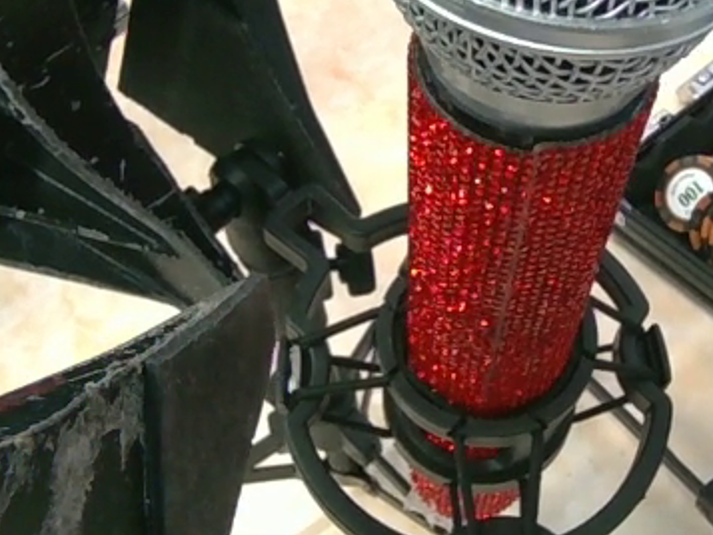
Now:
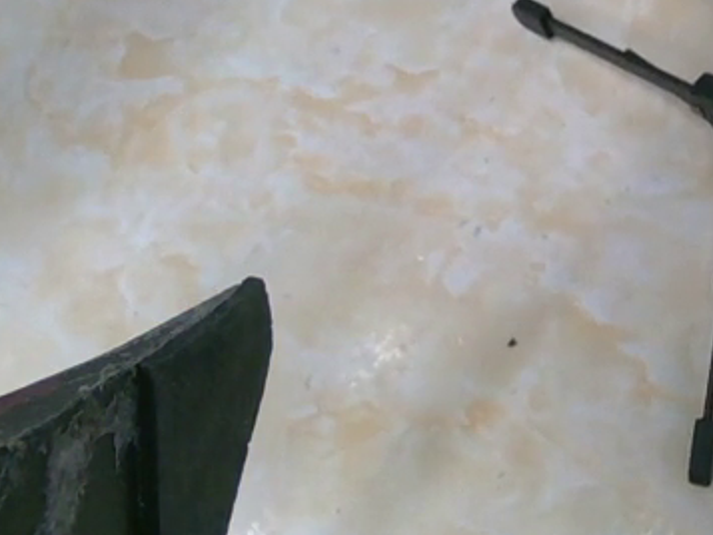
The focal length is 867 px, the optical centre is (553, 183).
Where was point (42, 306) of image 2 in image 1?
hidden
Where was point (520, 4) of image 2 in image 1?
hidden
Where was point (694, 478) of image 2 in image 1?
out of view
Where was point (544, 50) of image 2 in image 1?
hidden
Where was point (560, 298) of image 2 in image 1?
out of view
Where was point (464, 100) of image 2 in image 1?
hidden
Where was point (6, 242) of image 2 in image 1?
out of view
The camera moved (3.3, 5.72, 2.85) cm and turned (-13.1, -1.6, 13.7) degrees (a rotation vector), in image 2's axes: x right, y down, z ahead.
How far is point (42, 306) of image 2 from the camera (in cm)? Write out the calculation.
Same point in image 1: hidden, so can't triangulate
Depth by eye: about 38.1 cm
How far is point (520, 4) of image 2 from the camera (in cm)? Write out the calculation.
Same point in image 1: hidden, so can't triangulate
Depth by eye: about 37.7 cm
